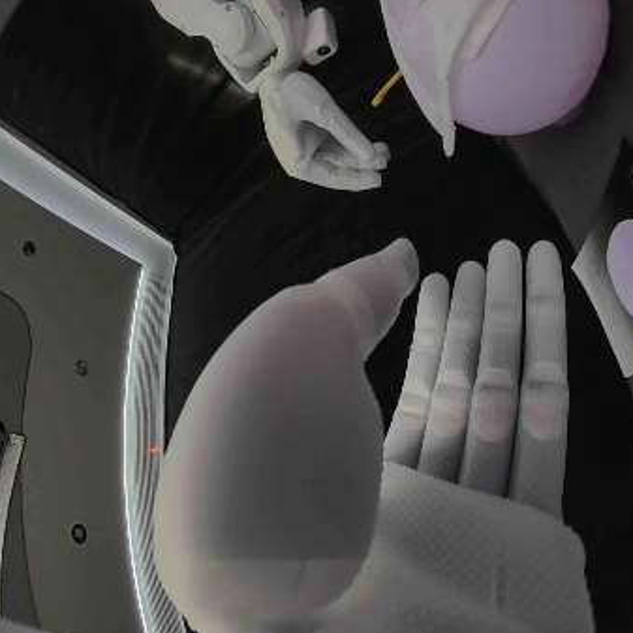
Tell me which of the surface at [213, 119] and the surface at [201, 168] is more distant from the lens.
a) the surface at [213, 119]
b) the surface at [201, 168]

b)

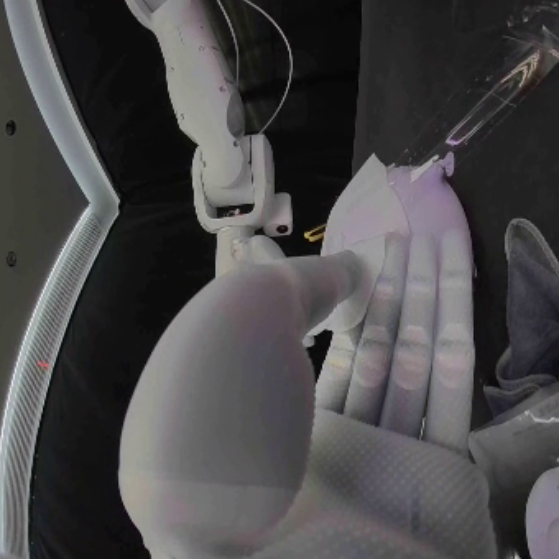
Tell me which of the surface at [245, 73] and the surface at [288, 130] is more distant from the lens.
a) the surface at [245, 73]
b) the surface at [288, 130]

b)

